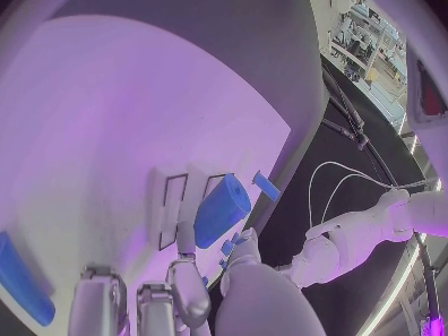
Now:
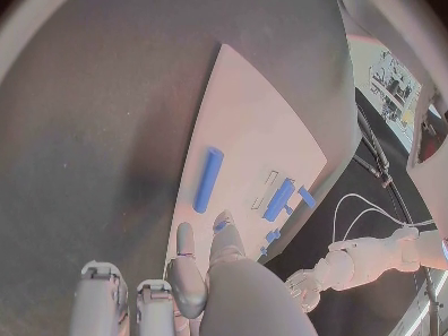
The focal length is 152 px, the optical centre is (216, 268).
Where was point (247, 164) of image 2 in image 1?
[107, 199]
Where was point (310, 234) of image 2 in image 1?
[284, 216]
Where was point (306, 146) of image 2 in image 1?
[248, 111]
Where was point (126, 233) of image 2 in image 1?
out of view
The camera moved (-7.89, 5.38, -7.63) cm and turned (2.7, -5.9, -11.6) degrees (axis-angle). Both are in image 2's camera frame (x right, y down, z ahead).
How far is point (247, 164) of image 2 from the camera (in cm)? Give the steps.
Match in image 1: (107, 199)
Lens distortion: too large to triangulate
Depth by eye ≈ 15.0 cm
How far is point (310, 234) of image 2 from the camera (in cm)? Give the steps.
Match in image 1: (284, 216)
Lens distortion: too large to triangulate
Depth by eye ≈ 72.4 cm
